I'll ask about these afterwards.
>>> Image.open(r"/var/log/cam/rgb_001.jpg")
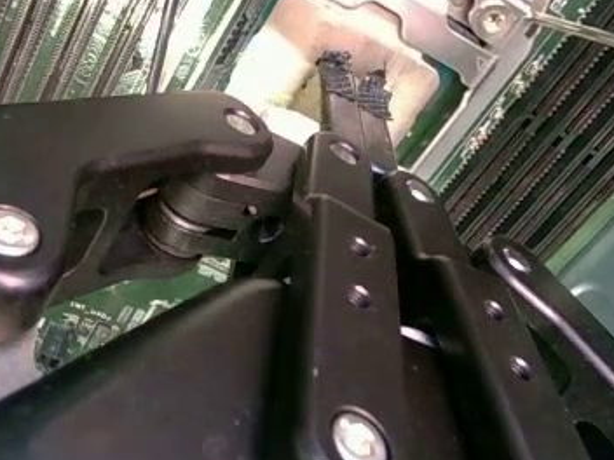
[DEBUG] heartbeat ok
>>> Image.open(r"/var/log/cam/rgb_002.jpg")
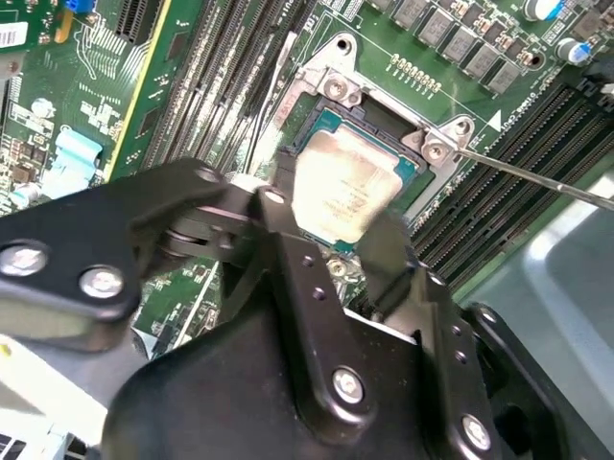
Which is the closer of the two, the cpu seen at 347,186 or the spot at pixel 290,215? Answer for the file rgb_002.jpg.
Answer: The spot at pixel 290,215
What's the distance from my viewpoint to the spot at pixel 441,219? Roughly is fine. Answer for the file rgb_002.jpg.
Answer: About 17cm
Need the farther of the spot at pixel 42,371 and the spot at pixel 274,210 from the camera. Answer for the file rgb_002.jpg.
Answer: The spot at pixel 274,210
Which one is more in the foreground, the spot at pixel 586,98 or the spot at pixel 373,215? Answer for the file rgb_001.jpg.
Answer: The spot at pixel 373,215
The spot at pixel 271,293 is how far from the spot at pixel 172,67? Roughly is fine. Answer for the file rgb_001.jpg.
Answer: About 9cm
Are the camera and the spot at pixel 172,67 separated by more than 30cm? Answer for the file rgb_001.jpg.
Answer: Nope
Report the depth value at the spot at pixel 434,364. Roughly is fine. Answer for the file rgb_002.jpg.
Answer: About 8cm
